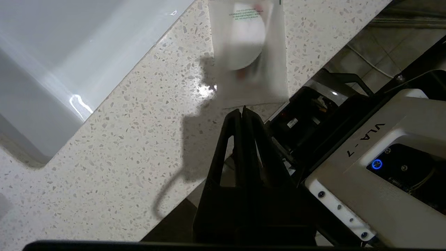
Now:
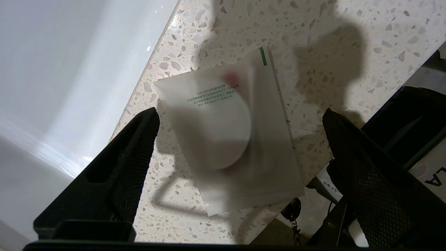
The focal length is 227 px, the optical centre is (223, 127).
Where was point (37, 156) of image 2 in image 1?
[41, 83]
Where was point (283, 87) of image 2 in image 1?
[286, 24]
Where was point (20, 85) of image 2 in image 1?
[50, 14]
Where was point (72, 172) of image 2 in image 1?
[71, 105]
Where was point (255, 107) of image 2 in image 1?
[270, 28]
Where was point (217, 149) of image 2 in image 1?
[238, 54]
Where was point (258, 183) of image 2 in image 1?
[259, 87]
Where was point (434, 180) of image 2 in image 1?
[366, 138]
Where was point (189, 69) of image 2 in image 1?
out of view
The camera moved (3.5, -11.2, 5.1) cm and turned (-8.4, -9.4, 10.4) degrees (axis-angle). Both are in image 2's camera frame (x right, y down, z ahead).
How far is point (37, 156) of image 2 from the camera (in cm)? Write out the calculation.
Match in image 1: (41, 83)
Lens distortion: small
Without the rotation = (41, 83) rotated by (8.4, 9.4, -10.4) degrees = (84, 82)
Parallax in y = 82 − 156 = -74 px
Pixels from centre = 82 − 127 = -45 px
Depth = (focal length × move down − pixels from centre × move ahead) / parallax = (227 × (-11.2) − (-45) × 5.1) / (-74) = (-2542.4 − (-229.5)) / (-74) = -2312.9 / (-74) = 31.3 cm
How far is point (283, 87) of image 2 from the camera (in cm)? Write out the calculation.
Match in image 1: (286, 24)
Lens distortion: small
Without the rotation = (286, 24) rotated by (8.4, 9.4, -10.4) degrees = (310, -42)
Parallax in y = -42 − 87 = -129 px
Pixels from centre = -42 − 127 = -169 px
Depth = (focal length × move down − pixels from centre × move ahead) / parallax = (227 × (-11.2) − (-169) × 5.1) / (-129) = (-2542.4 − (-861.9)) / (-129) = -1680.5 / (-129) = 13.0 cm
